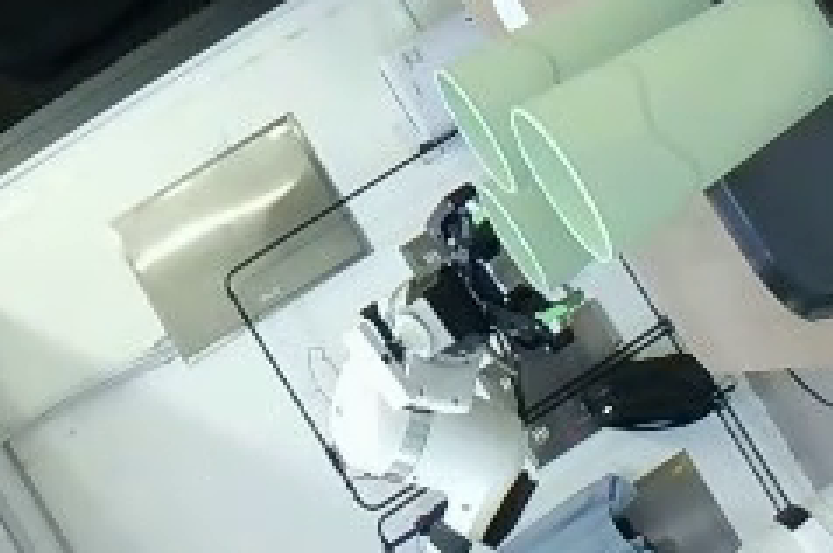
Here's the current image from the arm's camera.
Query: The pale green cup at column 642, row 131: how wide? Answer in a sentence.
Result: Width-wise, the pale green cup at column 642, row 131 comes in at 72 mm.
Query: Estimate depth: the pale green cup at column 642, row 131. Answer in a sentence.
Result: The camera's distance to the pale green cup at column 642, row 131 comes out to 568 mm.
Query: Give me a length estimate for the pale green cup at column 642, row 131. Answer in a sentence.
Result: At its longest, the pale green cup at column 642, row 131 measures roughly 164 mm.
